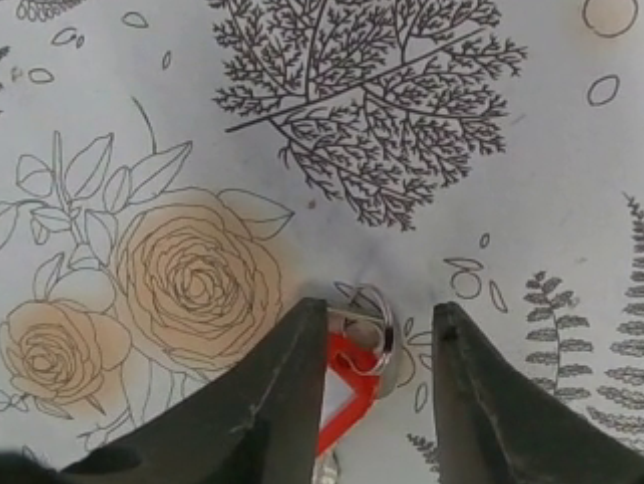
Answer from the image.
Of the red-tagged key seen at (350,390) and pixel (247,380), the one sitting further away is the red-tagged key seen at (350,390).
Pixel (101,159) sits 0.17 m from the camera.
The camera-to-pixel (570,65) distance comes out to 0.14 m.
